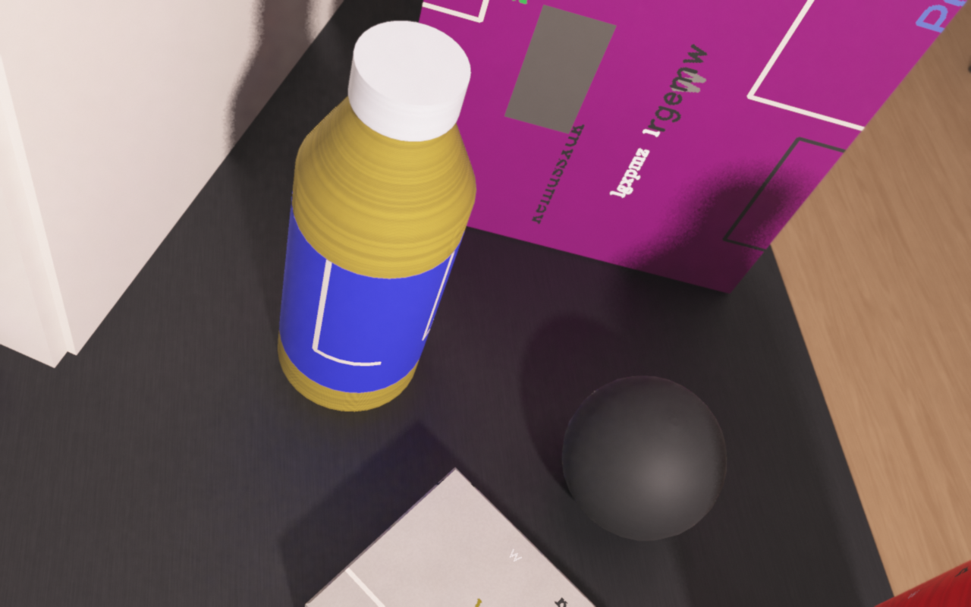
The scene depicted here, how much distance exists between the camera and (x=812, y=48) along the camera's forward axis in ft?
1.01

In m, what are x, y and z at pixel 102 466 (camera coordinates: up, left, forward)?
(-0.054, 0.127, 0.314)

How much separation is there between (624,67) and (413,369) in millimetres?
131

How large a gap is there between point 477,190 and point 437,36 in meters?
0.14

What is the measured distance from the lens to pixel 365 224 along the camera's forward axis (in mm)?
258

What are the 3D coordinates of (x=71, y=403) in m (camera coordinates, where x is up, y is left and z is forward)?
(-0.034, 0.142, 0.323)

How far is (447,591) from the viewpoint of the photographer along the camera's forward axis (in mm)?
288

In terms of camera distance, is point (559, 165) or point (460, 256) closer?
point (559, 165)

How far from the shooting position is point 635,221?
15.24 inches

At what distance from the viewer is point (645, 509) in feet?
1.00

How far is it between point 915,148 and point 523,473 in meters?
1.63

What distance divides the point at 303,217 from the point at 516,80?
0.344 feet

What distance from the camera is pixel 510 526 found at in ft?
1.00

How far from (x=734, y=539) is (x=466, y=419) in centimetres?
11.0

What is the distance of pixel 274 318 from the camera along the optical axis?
35.9 centimetres

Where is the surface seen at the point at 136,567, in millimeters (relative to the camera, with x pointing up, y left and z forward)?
(-84, 111, 299)

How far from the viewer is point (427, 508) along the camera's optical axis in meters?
0.30

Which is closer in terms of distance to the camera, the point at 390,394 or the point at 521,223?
the point at 390,394

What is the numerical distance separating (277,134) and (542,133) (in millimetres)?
124

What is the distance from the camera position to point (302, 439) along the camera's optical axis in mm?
335

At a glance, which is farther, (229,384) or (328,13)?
(328,13)

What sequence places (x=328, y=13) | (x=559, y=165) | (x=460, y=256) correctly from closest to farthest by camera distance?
(x=559, y=165)
(x=460, y=256)
(x=328, y=13)

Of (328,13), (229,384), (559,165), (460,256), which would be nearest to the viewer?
(229,384)
